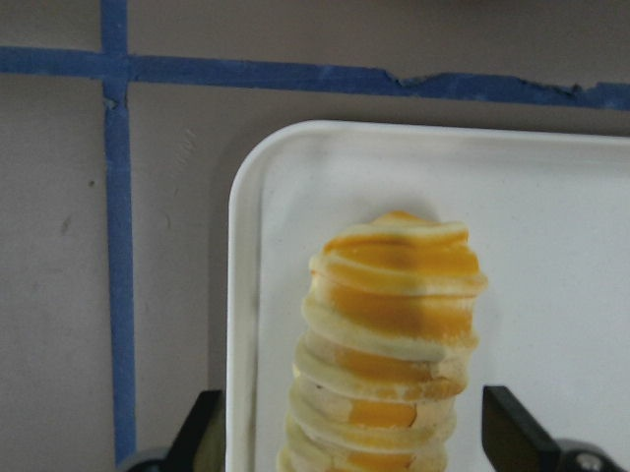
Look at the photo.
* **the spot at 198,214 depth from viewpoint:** 0.187 metres
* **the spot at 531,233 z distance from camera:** 0.187 metres
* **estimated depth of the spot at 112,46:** 0.173 metres
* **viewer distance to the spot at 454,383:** 0.162 metres
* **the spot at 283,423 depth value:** 0.206 metres
